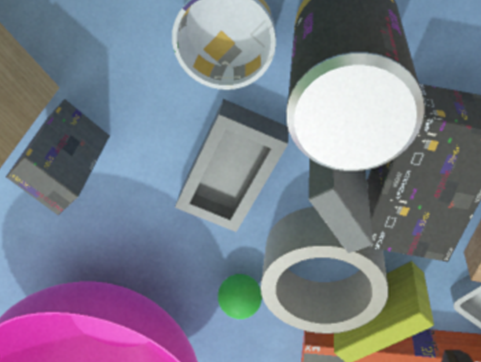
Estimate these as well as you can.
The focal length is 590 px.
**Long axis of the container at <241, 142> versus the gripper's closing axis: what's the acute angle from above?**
~68 deg

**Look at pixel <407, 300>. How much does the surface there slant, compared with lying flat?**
~90 deg

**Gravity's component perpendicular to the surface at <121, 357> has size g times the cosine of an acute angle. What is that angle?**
~36 deg

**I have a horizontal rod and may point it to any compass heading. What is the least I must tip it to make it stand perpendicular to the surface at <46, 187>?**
~90 deg

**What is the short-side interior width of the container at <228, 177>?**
~4 cm

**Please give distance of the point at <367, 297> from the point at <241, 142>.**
~16 cm

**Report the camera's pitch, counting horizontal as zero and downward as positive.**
~53 deg

